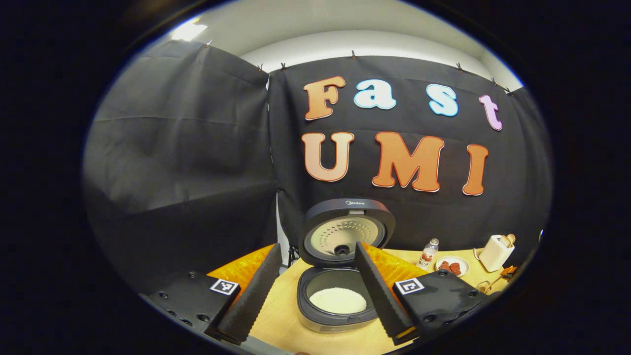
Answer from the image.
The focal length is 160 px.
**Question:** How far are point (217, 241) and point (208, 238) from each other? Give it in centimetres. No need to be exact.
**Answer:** about 6cm

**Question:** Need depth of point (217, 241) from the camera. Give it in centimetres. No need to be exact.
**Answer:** about 62cm

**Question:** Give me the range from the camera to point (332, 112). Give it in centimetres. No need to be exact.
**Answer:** about 84cm

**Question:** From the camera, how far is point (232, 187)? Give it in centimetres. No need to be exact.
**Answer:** about 74cm

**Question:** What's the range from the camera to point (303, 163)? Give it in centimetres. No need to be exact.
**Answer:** about 103cm

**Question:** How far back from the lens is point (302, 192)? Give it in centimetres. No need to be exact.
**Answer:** about 107cm

